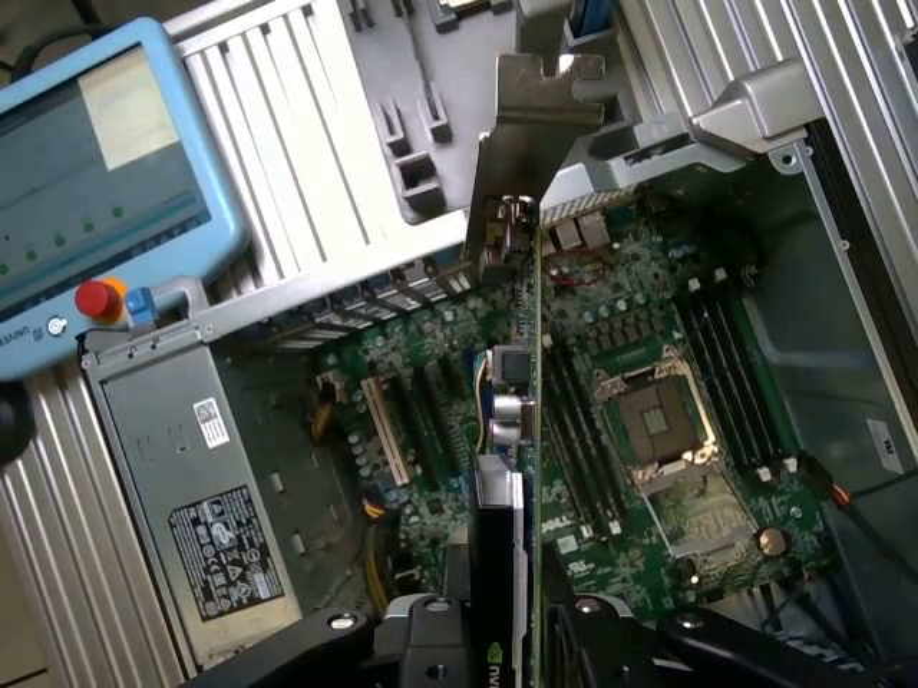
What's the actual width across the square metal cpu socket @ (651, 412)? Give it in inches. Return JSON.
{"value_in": 1.8}
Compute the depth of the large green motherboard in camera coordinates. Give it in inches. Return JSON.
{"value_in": 16.7}
